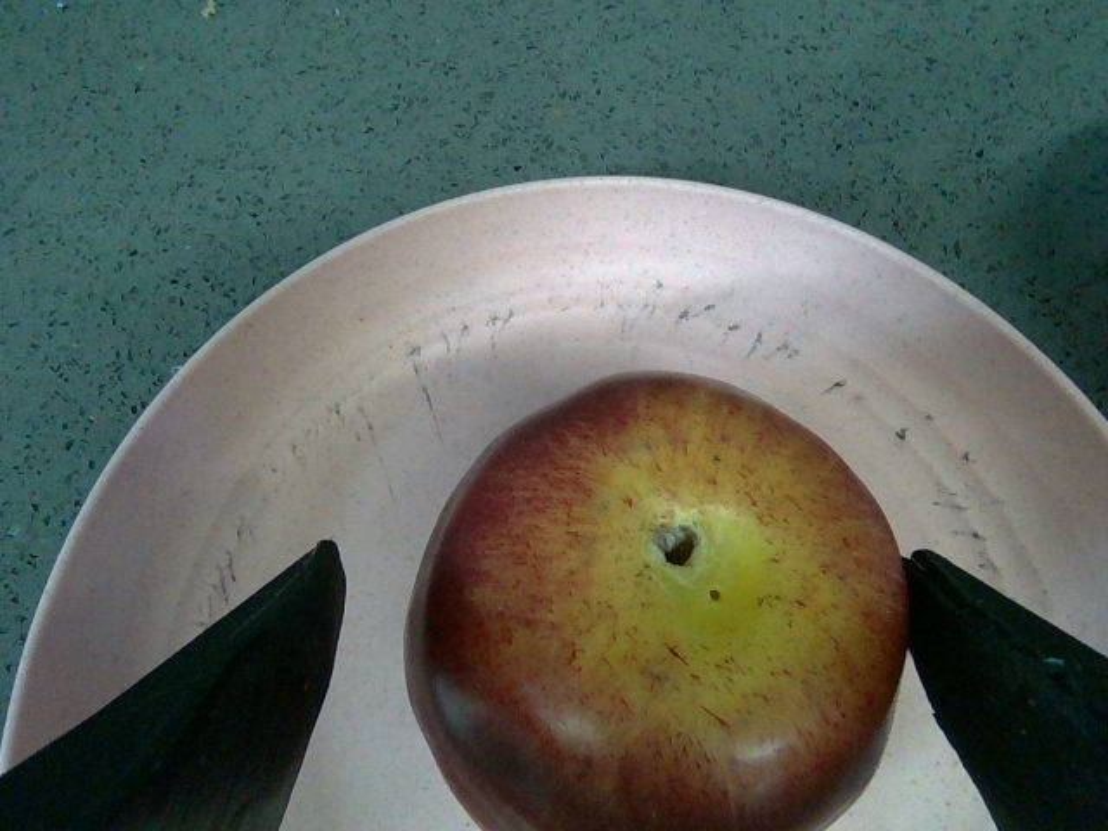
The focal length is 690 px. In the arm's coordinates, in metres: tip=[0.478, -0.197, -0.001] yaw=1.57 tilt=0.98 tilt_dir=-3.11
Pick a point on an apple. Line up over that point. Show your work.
Apple: pixel (655, 639)
Going straight down, the gripper lands at: (613, 570)
Gap right in the image: about 0.003 m
Gap up in the image: about -0.013 m
Image right, in the arm's axes = (cos(yaw), sin(yaw)) = (cos(1.57), sin(1.57)) = (0.001, 1.000)
Image up, in the arm's axes = (-sin(yaw), cos(yaw)) = (-1.000, 0.001)
Move = gap right * image right + gap up * image up = 0.003 * (0.001, 1.000) + (-0.013) * (-1.000, 0.001) = (0.013, 0.003) m
New position = tip + move = (0.478, -0.197) + (0.013, 0.003) = (0.491, -0.194) m
Length of the move = sqrt(0.013^2 + 0.003^2) = 0.013 m
Already lined up (within 0.02 m)? 0.013 < 0.02, so yes
